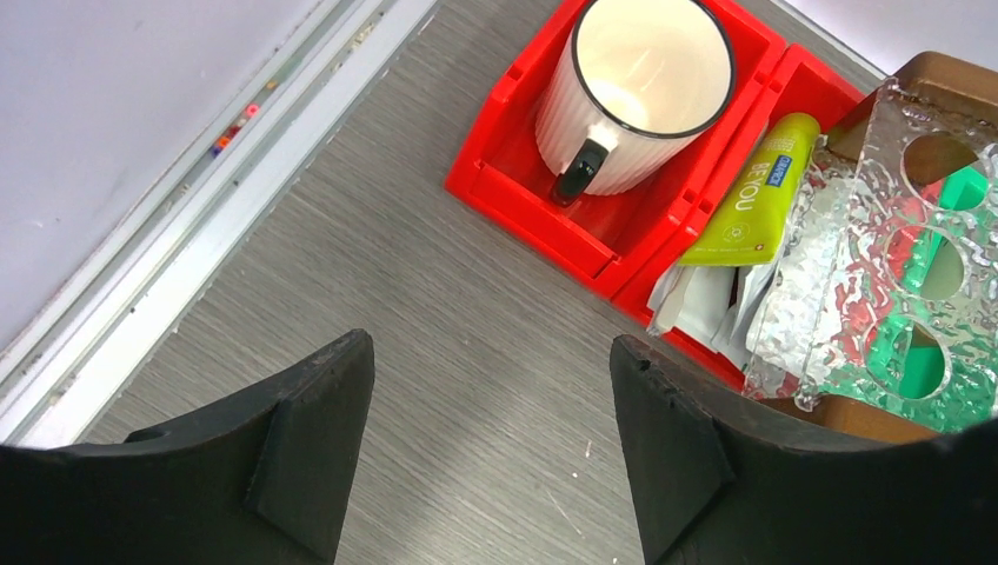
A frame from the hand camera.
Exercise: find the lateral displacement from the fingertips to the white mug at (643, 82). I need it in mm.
88 mm right
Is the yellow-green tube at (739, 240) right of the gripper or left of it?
right
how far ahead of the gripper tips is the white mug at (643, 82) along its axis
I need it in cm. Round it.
20 cm
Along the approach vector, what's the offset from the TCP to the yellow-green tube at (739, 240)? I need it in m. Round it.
0.10 m
